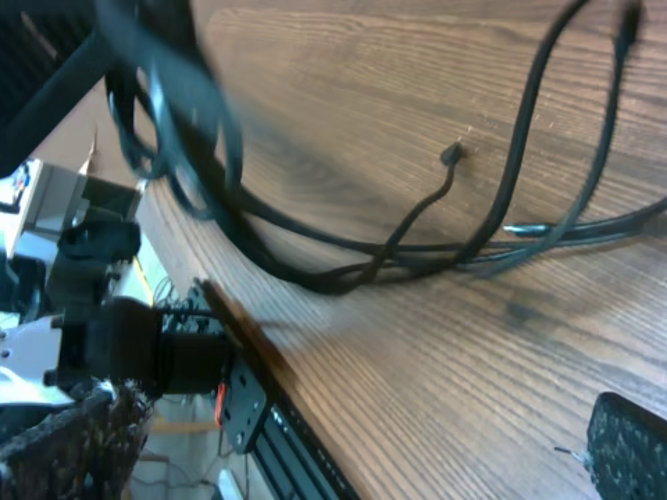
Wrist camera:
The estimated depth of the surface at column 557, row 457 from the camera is two hundred thirty-seven millimetres.
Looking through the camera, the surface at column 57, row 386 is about three hundred seventy-two millimetres away.
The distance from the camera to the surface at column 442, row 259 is three hundred twenty-six millimetres.
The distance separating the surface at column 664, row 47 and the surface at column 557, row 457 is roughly two hundred thirty-eight millimetres.
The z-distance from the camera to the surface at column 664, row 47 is two hundred thirty-eight millimetres.
